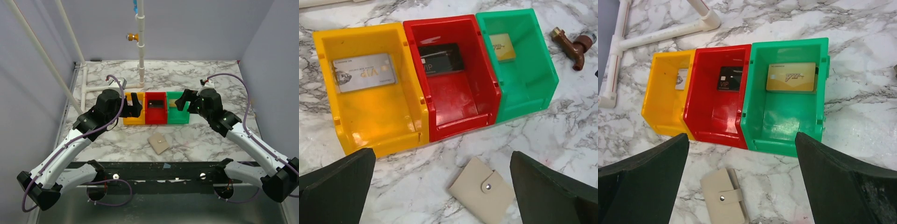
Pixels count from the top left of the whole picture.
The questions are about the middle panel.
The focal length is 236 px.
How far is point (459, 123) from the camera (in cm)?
37.4
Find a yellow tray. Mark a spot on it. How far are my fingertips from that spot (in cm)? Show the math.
Where the fingertips would meet: pixel (439, 157), depth ≈ 14.9 cm
Yellow tray: pixel (370, 131), depth ≈ 37.3 cm
Forward = object depth - fingertip depth = 37.3 - 14.9 = 22.4 cm
Right of the fingertips ≈ -12.0 cm
Down from the fingertips ≈ -1.3 cm
Distance = sqrt(forward^2 + right^2 + down^2) = sqrt(22.4^2 + (-12.0)^2 + (-1.3)^2) = 25.4 cm
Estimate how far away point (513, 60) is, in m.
0.476
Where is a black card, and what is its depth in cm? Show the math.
Position in the image: (441, 58)
Edge pixels: (439, 44), (444, 73)
Size in pixels = sqrt((444 - 439)^2 + (73 - 44)^2) = 29 px
Physical size ≈ 5.3 cm
Distance from the camera = focal length * physical size / size in pixels = 236 * 5.3 / 29 = 43.1 cm
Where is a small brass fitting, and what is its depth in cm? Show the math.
Position in the image: (573, 46)
Edge pixels: (551, 36), (585, 52)
Size in pixels = sqrt((585 - 551)^2 + (52 - 36)^2) = 38 px
Physical size ≈ 8.5 cm
Distance from the camera = focal length * physical size / size in pixels = 236 * 8.5 / 38 = 52.8 cm
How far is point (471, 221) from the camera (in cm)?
40.1
